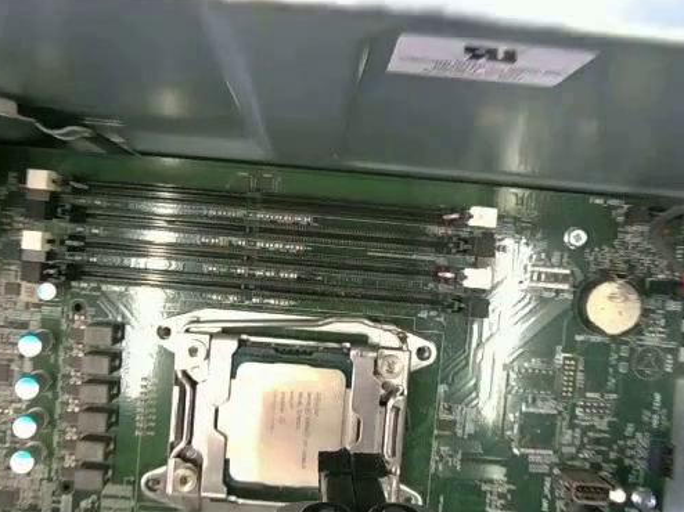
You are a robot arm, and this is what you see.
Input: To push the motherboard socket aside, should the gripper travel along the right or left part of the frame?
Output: left
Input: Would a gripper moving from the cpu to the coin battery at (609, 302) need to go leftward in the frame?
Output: no
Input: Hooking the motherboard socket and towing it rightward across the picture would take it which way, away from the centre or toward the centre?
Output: toward the centre
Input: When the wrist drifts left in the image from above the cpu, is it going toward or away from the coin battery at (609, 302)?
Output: away from
